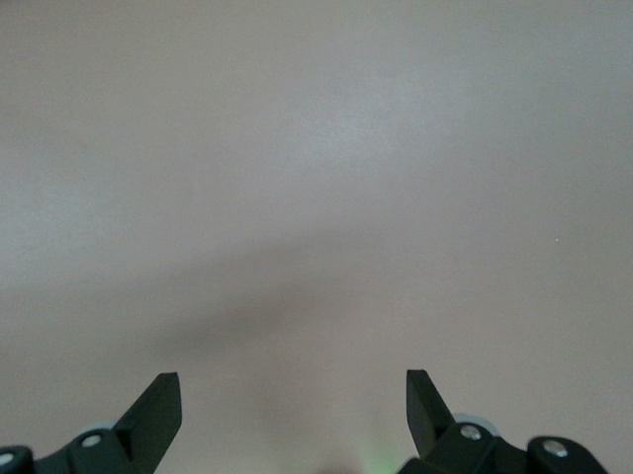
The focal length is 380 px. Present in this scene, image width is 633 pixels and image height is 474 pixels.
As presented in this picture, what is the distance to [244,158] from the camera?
62.8cm

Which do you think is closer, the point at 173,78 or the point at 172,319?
the point at 173,78

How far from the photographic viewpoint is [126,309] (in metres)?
0.664

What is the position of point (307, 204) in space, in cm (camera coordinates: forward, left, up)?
(63.7, 2.0, 5.6)

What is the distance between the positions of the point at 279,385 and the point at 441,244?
37.8cm

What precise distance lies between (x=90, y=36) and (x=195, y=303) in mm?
462

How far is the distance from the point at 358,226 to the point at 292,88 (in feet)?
0.812

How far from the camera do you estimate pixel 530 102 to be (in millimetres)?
608

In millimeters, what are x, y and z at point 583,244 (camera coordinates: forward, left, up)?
(642, -447, -10)

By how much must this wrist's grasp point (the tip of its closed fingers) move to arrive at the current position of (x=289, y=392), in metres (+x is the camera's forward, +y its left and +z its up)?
(0.520, 0.042, -0.217)

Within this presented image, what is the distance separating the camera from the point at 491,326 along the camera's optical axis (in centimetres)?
66.4

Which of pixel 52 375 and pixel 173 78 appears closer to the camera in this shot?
pixel 173 78

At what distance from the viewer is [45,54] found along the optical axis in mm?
602

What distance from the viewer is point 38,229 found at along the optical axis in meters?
0.643

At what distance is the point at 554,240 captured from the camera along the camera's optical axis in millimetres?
641

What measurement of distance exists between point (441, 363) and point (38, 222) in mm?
737

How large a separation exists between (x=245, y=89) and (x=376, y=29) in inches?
8.87

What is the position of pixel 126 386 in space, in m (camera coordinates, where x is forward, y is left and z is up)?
(0.684, 0.347, -0.267)

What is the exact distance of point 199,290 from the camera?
0.659m

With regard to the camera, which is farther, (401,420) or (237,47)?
(401,420)

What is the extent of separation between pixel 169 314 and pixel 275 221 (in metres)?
0.248

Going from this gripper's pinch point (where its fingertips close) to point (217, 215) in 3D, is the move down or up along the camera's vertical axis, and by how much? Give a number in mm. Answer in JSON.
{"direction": "up", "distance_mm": 98}

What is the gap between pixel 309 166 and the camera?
2.064 feet

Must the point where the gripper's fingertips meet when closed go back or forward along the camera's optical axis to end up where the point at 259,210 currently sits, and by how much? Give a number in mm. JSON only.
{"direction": "forward", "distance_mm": 475}

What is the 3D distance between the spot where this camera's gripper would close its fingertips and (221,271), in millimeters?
514
